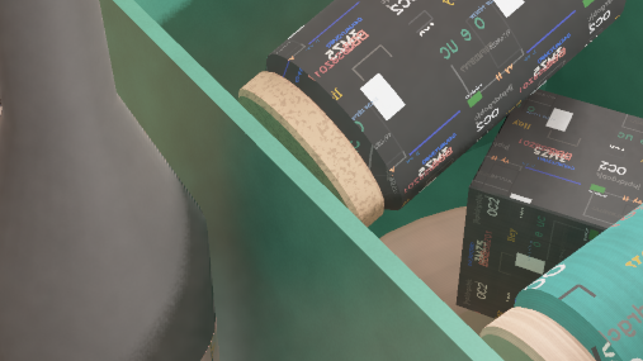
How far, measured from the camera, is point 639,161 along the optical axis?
0.487 meters

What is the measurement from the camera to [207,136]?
14.98 inches

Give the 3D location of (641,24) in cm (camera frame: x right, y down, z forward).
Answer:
(16.5, -8.0, 62.5)

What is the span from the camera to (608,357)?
368 mm

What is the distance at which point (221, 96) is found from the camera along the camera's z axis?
1.205 feet

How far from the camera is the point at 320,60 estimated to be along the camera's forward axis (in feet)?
1.496

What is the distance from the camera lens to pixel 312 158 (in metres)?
0.450

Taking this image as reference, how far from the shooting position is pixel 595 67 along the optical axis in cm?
66.8

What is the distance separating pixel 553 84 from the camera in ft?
2.313

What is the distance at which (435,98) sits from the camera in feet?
1.497
